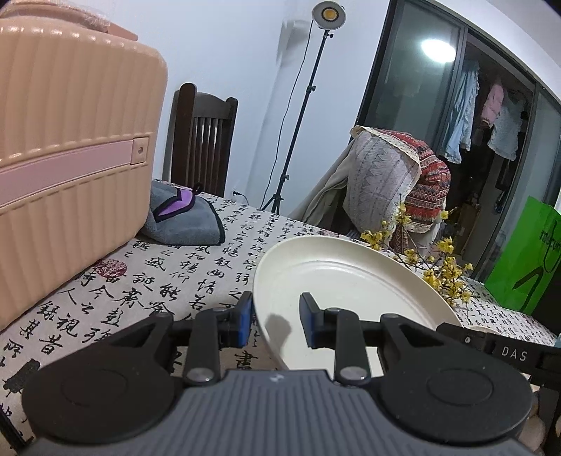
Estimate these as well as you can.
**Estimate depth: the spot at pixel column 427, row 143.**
Looks like 170.6 centimetres.

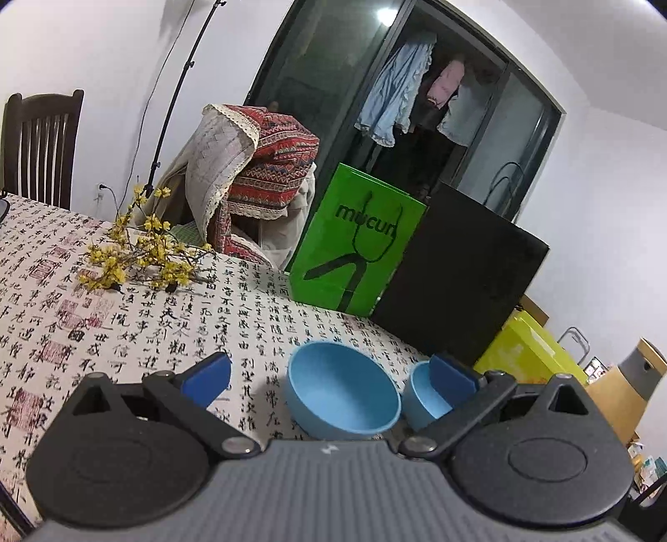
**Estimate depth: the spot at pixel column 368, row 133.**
Looks like 246.4 centimetres.

